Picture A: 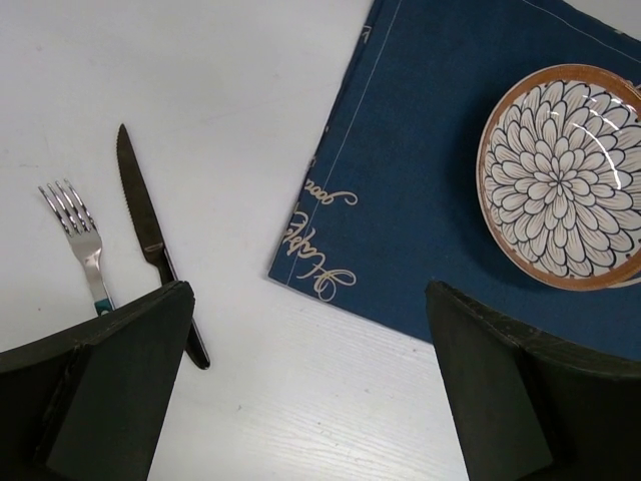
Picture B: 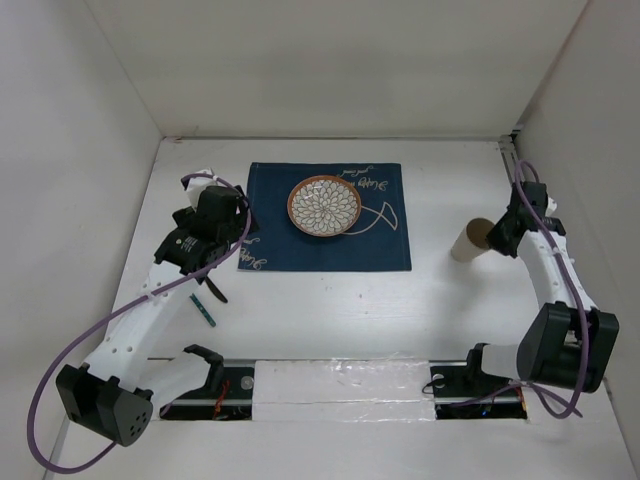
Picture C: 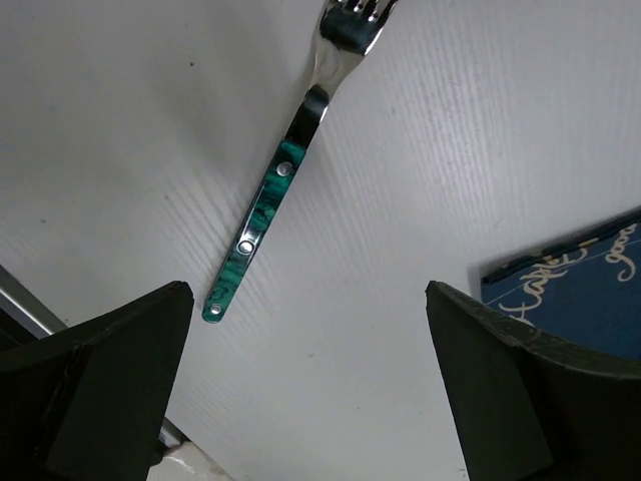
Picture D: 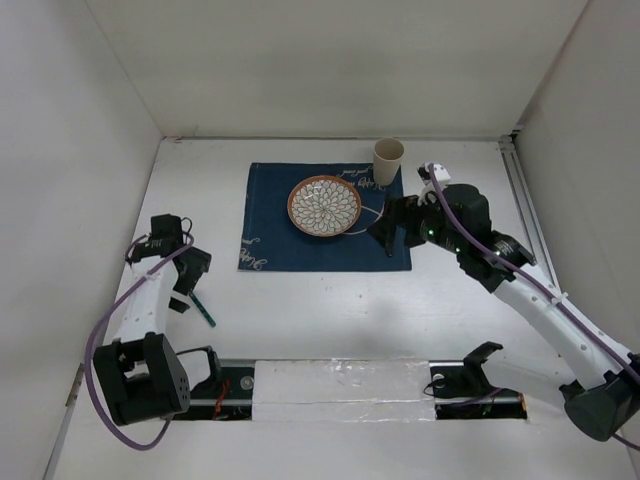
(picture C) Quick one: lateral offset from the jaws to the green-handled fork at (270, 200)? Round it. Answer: left by 0.02 m
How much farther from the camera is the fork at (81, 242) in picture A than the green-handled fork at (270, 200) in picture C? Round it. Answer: 0.14 m
